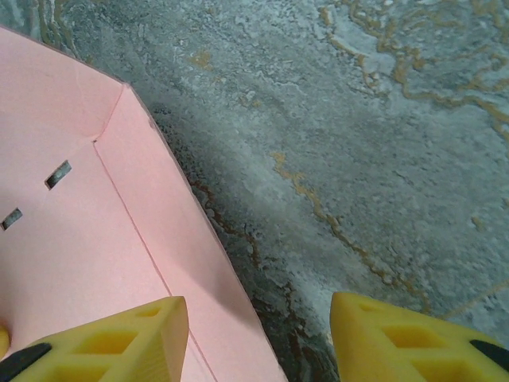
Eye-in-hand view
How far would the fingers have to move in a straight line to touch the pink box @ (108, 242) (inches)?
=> That's about 3.1 in.
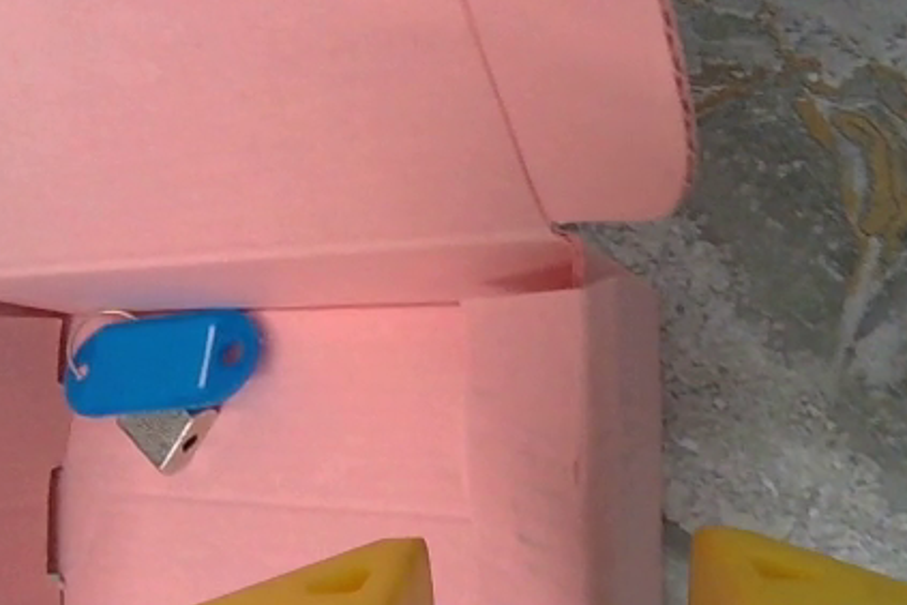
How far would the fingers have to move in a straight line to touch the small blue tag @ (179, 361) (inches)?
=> That's about 4.6 in.
